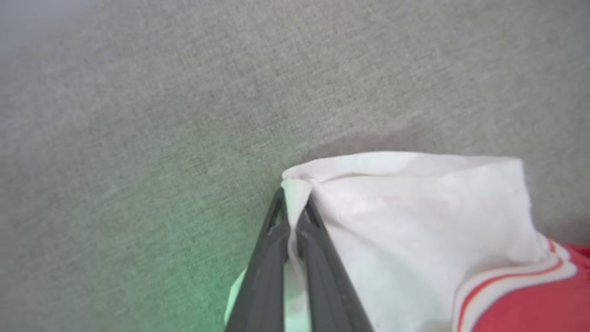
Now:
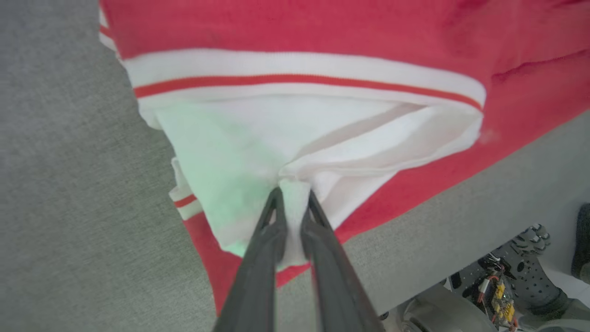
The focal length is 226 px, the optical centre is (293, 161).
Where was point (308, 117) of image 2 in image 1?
out of view
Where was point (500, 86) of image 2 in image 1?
out of view
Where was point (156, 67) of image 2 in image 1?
out of view
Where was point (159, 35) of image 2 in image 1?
out of view
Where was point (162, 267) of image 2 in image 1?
out of view
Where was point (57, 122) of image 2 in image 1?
out of view
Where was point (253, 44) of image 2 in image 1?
out of view
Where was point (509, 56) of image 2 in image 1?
out of view
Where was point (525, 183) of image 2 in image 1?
out of view
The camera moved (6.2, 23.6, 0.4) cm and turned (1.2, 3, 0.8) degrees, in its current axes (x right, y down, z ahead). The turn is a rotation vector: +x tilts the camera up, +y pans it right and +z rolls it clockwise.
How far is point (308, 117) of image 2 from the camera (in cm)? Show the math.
Same point in image 1: out of view, so can't triangulate
Depth ≈ 12.2 cm
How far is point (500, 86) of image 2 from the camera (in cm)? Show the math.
Same point in image 1: out of view, so can't triangulate
Depth ≈ 15.2 cm
